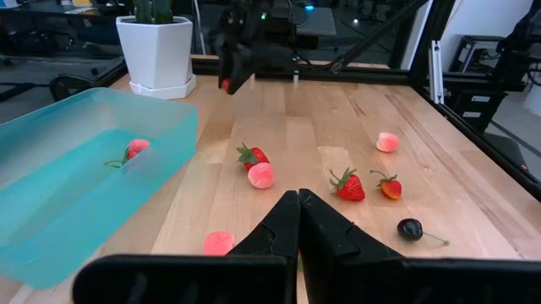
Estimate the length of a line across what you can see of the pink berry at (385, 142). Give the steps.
Actual size ≈ 3.2 cm
Edges: (376, 142), (397, 142)
Apparent size = 397 - 376 = 21 px
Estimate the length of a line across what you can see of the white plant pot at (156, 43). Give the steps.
Actual size ≈ 11.7 cm
Edges: (125, 58), (190, 55)
Apparent size = sqrt((190 - 125)^2 + (58 - 55)^2) = 65 px
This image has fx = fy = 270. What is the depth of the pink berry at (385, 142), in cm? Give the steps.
Distance = focal length * actual size / apparent size = 270 * 3.2 / 21 = 41.1 cm
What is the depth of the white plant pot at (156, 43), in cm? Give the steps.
Distance = focal length * actual size / apparent size = 270 * 11.7 / 65 = 48.6 cm
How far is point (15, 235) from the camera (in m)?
0.27
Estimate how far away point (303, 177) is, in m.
0.37
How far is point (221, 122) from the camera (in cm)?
49.1
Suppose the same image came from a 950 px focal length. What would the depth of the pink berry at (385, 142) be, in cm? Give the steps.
Distance = focal length * actual size / apparent size = 950 * 3.2 / 21 = 144.8 cm
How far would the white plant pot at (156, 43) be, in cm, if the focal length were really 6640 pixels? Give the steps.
Distance = focal length * actual size / apparent size = 6640 * 11.7 / 65 = 1195.2 cm
